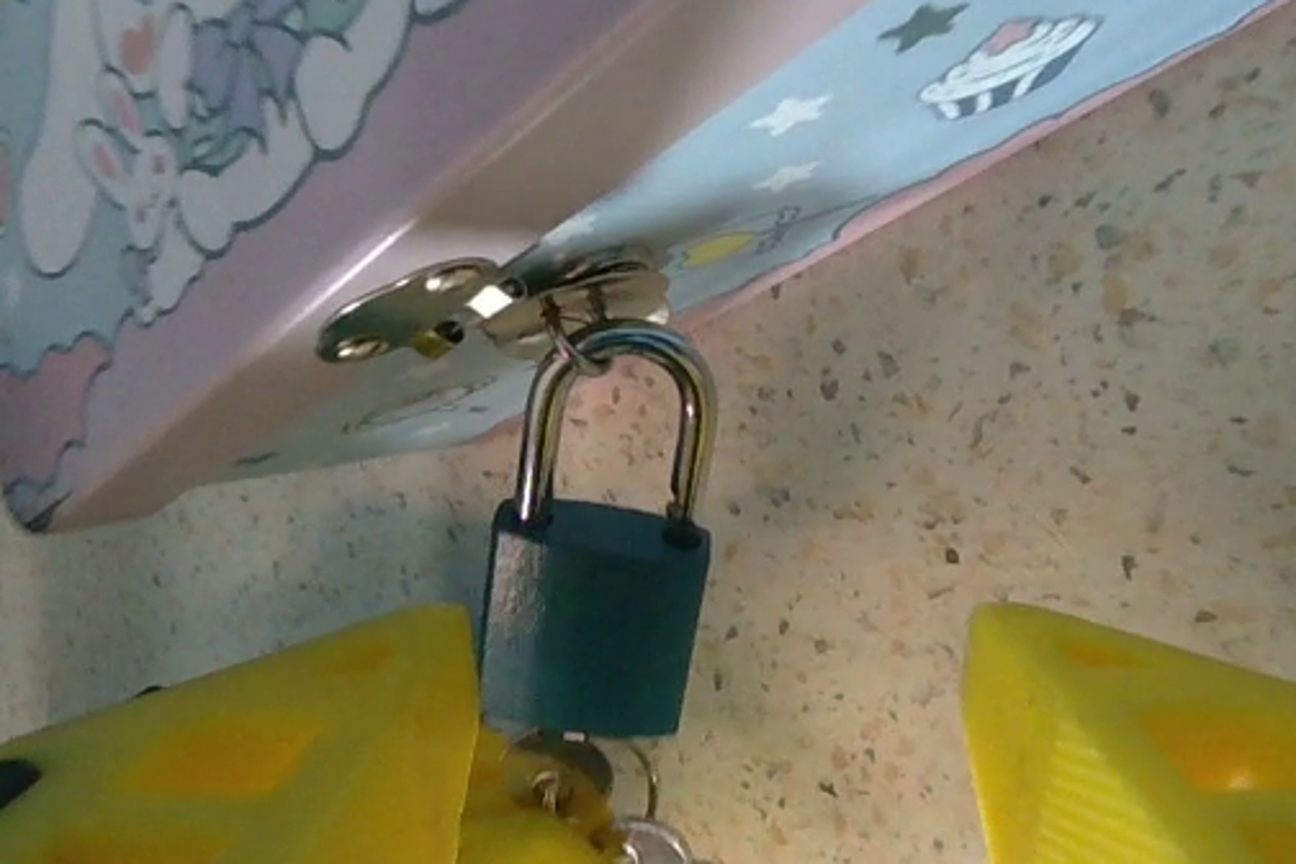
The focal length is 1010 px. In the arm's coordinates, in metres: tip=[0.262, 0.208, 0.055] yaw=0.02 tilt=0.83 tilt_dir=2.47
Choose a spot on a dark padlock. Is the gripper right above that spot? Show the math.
Dark padlock: at (592, 595)
Going straight down, the gripper lands at: (952, 562)
Error right in the picture ≈ -0.020 m
Error up in the picture ≈ 0.001 m
Picture right, in the arm's axes = (cos(yaw), sin(yaw)) = (cos(0.02), sin(0.02)) = (1.000, 0.020)
Picture up, in the arm's axes = (-sin(yaw), cos(yaw)) = (-0.020, 1.000)
Move = error right · picture right + error up · picture up = -0.020 · (1.000, 0.020) + 0.001 · (-0.020, 1.000) = (-0.020, 0.001) m
Goal = tip + move = (0.262, 0.208) + (-0.020, 0.001) = (0.242, 0.209) m
Length of the move = √((-0.020)² + 0.001²) = 0.02002 m
Lined up (within 0.02 m)? 0.02002 ≥ 0.02, so no
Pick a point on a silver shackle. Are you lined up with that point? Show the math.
Silver shackle: at (623, 338)
Going straight down, the gripper lands at: (952, 562)
Error right in the picture ≈ -0.008 m
Error up in the picture ≈ 0.029 m
Picture right, in the arm's axes = (cos(yaw), sin(yaw)) = (cos(0.02), sin(0.02)) = (1.000, 0.020)
Picture up, in the arm's axes = (-sin(yaw), cos(yaw)) = (-0.020, 1.000)
Move = error right · picture right + error up · picture up = -0.008 · (1.000, 0.020) + 0.029 · (-0.020, 1.000) = (-0.009, 0.029) m
Goal = tip + move = (0.262, 0.208) + (-0.009, 0.029) = (0.253, 0.237) m
Length of the move = √((-0.009)² + 0.029²) = 0.030 m
Lined up (within 0.02 m)? 0.030 ≥ 0.02, so no
